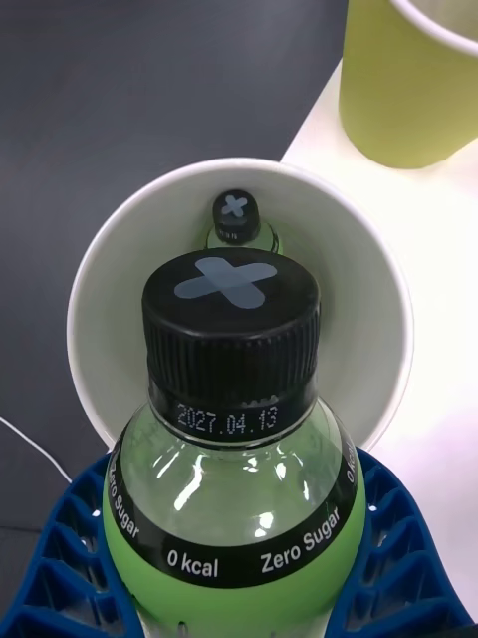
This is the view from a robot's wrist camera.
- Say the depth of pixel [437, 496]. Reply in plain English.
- Around 0.438 metres.
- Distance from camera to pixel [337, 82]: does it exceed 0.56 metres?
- no
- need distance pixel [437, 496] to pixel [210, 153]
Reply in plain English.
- I get 0.479 metres.
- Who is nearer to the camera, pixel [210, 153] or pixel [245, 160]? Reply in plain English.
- Should be pixel [245, 160].
